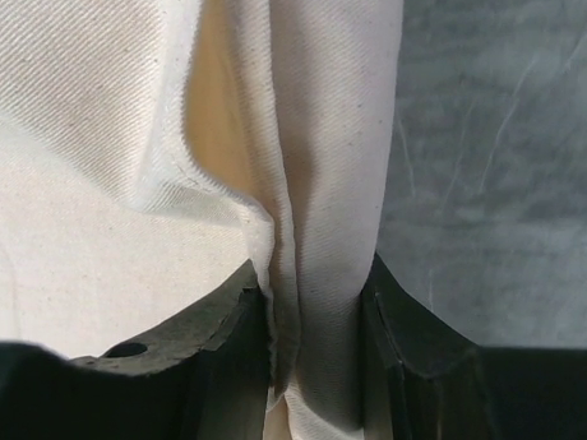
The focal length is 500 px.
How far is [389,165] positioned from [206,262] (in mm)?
79

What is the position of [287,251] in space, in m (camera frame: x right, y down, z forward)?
(-0.001, 0.008, 0.123)

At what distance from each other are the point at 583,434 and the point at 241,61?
104 millimetres

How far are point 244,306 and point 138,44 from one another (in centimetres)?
8.5

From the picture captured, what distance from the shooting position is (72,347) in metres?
0.24

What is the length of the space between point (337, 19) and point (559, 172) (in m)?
0.10

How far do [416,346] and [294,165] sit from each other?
5.9 centimetres

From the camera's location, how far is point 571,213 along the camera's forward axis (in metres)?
0.16

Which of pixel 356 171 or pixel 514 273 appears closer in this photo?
pixel 356 171

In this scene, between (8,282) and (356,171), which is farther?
(8,282)

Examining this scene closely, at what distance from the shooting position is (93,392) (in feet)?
0.15

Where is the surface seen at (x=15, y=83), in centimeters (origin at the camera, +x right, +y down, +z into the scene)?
(-8.0, -4.0, 14.9)

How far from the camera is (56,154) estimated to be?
0.559 feet

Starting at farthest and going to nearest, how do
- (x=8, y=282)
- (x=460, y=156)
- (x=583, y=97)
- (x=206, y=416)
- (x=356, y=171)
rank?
(x=8, y=282)
(x=460, y=156)
(x=583, y=97)
(x=356, y=171)
(x=206, y=416)

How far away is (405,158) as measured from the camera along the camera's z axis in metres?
0.17

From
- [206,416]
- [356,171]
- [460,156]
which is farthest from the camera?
[460,156]

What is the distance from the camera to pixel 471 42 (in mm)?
147

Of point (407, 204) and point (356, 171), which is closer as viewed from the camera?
point (356, 171)

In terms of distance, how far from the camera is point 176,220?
0.19m

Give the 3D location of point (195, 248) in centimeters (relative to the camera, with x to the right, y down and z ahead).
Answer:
(-3.6, 1.0, 19.3)

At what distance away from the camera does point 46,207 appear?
0.20 metres

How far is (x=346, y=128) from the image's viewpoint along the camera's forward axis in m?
0.12
